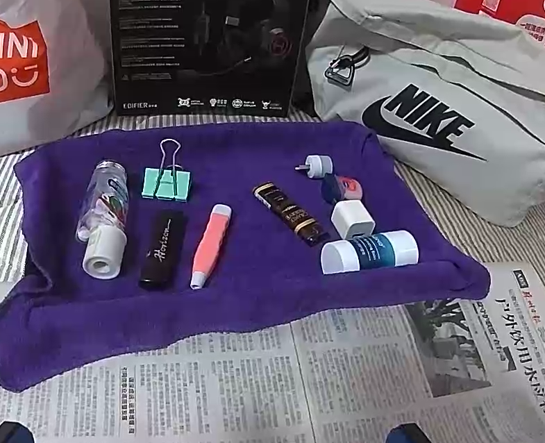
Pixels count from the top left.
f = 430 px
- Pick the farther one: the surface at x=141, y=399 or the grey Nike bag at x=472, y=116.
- the grey Nike bag at x=472, y=116
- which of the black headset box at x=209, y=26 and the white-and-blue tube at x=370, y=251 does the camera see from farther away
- the black headset box
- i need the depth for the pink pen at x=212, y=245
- 329mm
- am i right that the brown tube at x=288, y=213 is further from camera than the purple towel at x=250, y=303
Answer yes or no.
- yes
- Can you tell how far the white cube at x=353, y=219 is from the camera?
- 358mm
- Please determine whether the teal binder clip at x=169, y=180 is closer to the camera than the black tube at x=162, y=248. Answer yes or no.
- no
